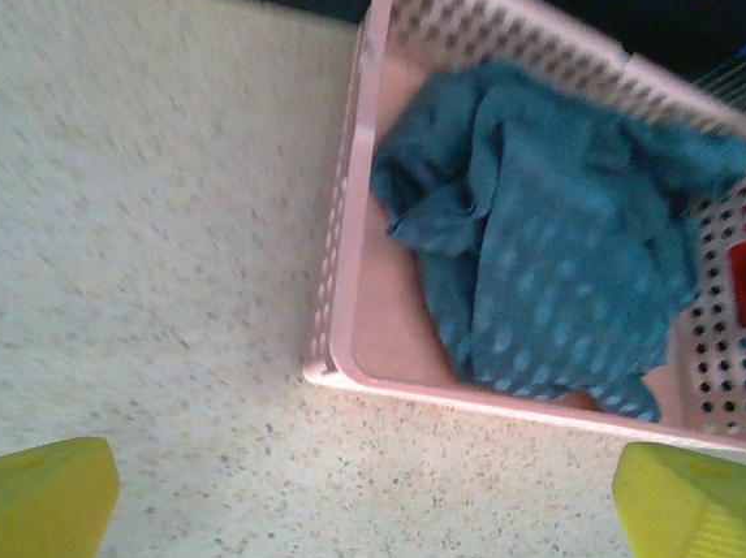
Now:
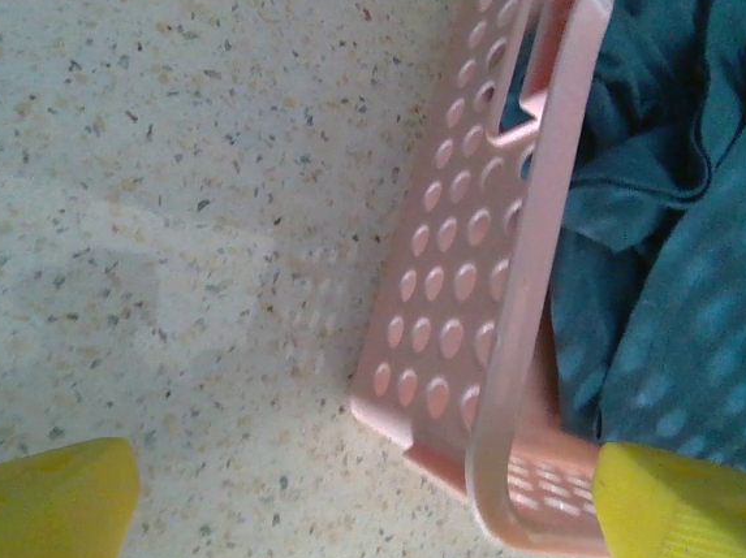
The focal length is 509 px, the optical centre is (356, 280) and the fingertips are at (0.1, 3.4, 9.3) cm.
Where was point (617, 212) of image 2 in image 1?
[443, 231]
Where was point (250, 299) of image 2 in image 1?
[232, 318]
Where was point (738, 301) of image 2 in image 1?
[540, 271]
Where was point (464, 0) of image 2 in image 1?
[337, 133]
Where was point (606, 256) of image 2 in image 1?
[451, 262]
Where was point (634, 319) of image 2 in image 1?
[478, 295]
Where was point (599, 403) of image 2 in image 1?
[472, 356]
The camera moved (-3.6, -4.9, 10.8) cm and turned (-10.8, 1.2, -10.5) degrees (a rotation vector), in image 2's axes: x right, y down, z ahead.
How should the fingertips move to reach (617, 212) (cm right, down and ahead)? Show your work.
Match in image 1: (443, 231)
Lens distortion: small
With the camera's turn undone = (443, 231) rotated by (10.8, -1.2, 10.5) degrees = (451, 149)
Disparity in x = 451 - 617 = -166 px
Pixels from centre = 451 - 356 = 95 px
Depth = (focal length × move right - pixels from centre × move ahead) / disparity = (509 × (-3.6) - 95 × 10.8) / (-166) = (-1832.4 - 1026) / (-166) = -2858.4 / (-166) = 17.2 cm
Right of the camera = (x - centre x) × depth / focal length = (617 - 356) × 17.2 / 509 = 8.8 cm
Down from the camera = (y - centre y) × depth / focal length = (212 - 280) × 17.2 / 509 = -2.3 cm
Offset = (right, down, depth) - fingertips = (8.8, -2.3, 17.2) - (0.1, 3.4, 9.3) = (8.7, -5.7, 7.9) cm
Between the fingers? no
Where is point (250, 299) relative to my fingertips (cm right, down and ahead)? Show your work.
Match in image 1: (232, 318)
Lens distortion: small
With the camera's turn undone = (232, 318) rotated by (10.8, -1.2, 10.5) degrees = (224, 198)
Disparity in y = 198 - 299 = -101 px
Pixels from centre = 198 - 280 = -82 px
Depth = (focal length × move down - pixels from centre × move ahead) / disparity = (509 × (-4.9) - (-82) × 10.8) / (-101) = (-2494.1 - (-885.6)) / (-101) = -1608.5 / (-101) = 15.9 cm
Right of the camera = (x - centre x) × depth / focal length = (250 - 356) × 15.9 / 509 = -3.3 cm
Down from the camera = (y - centre y) × depth / focal length = (299 - 280) × 15.9 / 509 = 0.6 cm
Offset = (right, down, depth) - fingertips = (-3.3, 0.6, 15.9) - (0.1, 3.4, 9.3) = (-3.4, -2.8, 6.6) cm
Between the fingers? no
